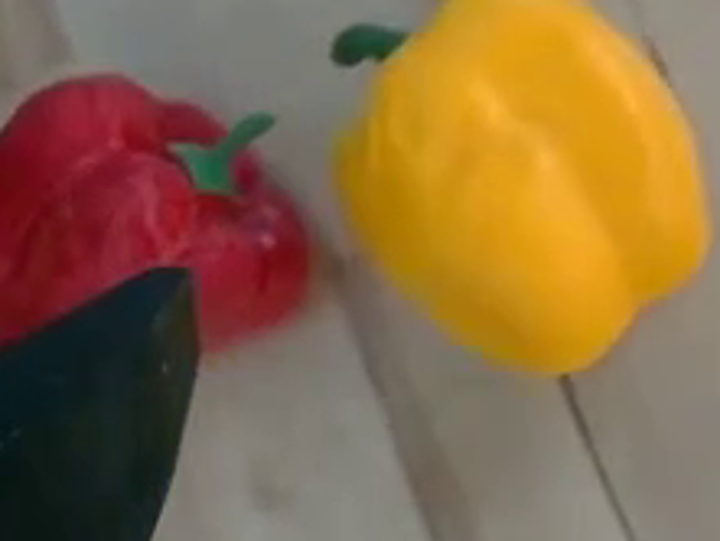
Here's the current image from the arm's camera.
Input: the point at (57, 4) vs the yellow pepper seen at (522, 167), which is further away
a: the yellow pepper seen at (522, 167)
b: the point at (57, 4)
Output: b
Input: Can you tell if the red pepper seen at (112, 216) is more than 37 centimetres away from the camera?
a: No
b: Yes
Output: a
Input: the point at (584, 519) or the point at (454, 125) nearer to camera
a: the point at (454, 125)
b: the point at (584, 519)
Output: a
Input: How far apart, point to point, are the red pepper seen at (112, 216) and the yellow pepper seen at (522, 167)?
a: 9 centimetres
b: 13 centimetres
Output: a
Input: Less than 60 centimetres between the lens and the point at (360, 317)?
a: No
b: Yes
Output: b
